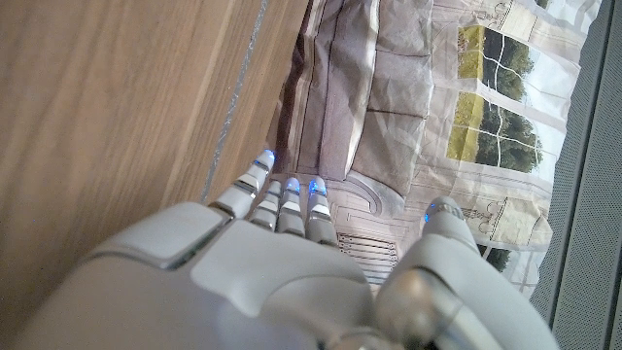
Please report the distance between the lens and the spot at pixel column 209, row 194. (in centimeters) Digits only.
31.5
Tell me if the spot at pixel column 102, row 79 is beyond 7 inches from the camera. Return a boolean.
false
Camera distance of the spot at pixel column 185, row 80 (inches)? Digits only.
7.4
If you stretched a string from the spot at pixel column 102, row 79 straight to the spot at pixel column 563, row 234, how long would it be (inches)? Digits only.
69.6
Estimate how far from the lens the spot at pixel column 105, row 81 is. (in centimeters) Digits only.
12.2
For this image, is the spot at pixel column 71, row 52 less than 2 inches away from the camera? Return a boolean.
false
